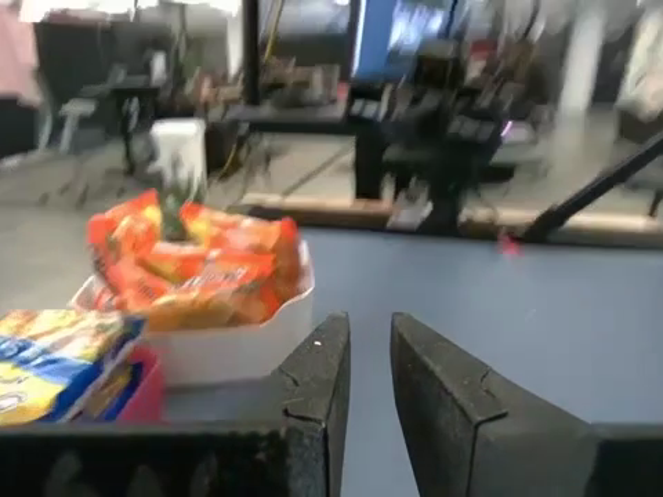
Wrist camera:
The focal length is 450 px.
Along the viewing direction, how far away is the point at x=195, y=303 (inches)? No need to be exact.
13in
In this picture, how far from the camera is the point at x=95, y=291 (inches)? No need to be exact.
14in
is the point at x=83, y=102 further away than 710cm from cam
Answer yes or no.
No
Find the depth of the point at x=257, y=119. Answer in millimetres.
1175mm
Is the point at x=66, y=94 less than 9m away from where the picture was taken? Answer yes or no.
Yes
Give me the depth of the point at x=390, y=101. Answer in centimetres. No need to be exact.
52cm
